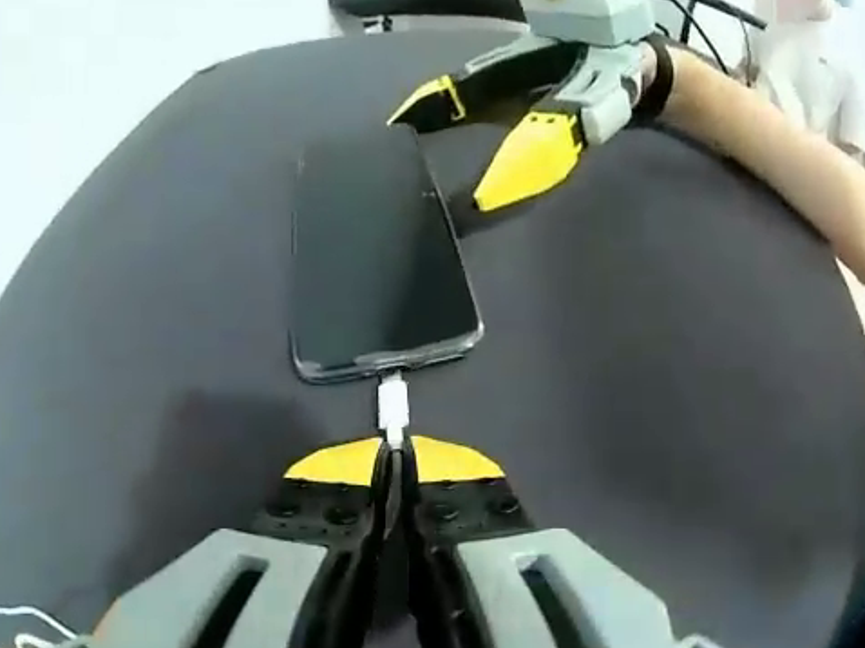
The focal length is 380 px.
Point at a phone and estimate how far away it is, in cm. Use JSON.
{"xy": [384, 299], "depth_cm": 15.9}
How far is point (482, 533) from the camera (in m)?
0.06
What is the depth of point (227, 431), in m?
0.14
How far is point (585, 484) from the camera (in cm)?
10.5
